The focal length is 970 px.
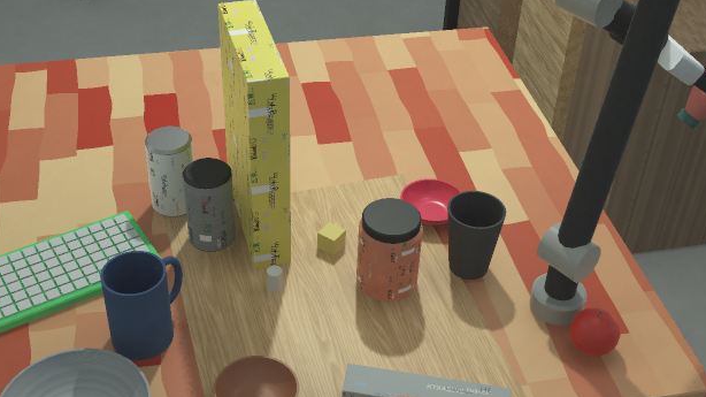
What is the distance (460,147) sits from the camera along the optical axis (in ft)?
5.169

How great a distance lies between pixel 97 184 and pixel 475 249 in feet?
1.929

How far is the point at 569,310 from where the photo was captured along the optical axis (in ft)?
4.128

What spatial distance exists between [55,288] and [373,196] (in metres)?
0.480

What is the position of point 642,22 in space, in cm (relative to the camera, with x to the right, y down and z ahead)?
(31.8, -19.3, 105.7)

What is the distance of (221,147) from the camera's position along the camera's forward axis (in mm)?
1553

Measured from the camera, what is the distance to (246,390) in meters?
1.173

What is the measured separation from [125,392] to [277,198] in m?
0.310

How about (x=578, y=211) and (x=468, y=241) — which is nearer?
(x=578, y=211)

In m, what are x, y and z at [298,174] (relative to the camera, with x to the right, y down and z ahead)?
(-0.085, -0.038, 1.508)

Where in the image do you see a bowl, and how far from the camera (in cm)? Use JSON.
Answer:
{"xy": [430, 199], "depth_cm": 146.0}

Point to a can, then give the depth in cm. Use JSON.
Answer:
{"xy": [168, 168], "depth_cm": 135.5}

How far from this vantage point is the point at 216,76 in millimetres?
1714

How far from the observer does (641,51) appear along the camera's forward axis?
1.069 meters

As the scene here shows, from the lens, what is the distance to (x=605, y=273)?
136.0cm

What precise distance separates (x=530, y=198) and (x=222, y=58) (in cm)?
51.5

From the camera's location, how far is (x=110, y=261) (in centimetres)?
118.2
